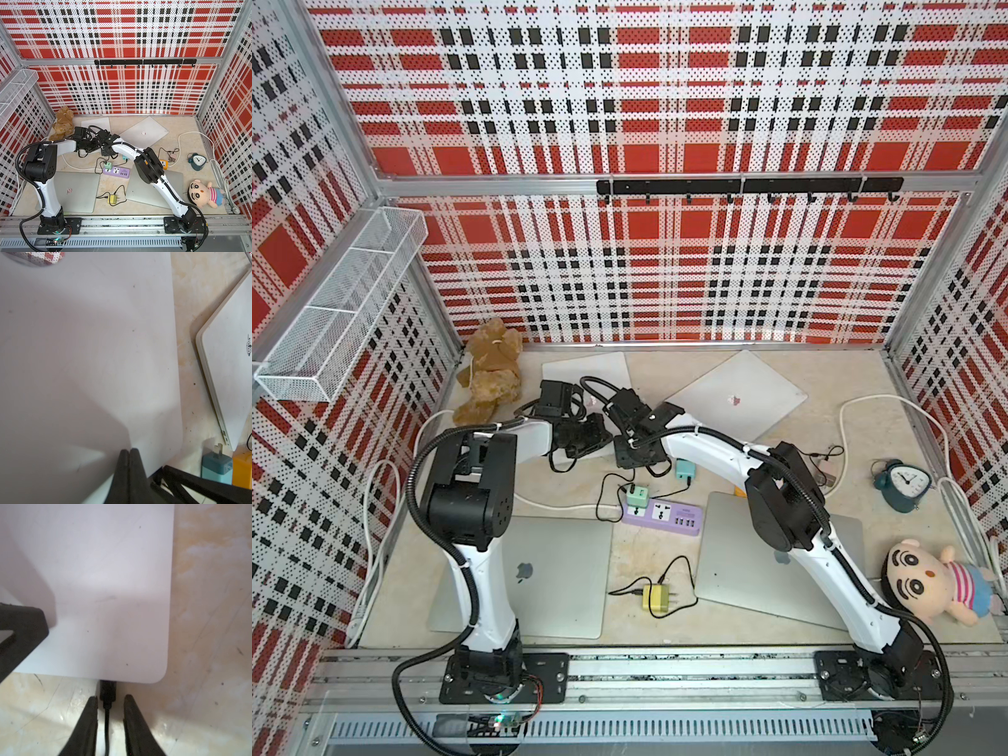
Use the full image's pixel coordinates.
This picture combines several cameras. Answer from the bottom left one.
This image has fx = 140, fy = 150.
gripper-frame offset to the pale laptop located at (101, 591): Left 0.00 meters, up 0.07 meters, forward 0.02 meters.
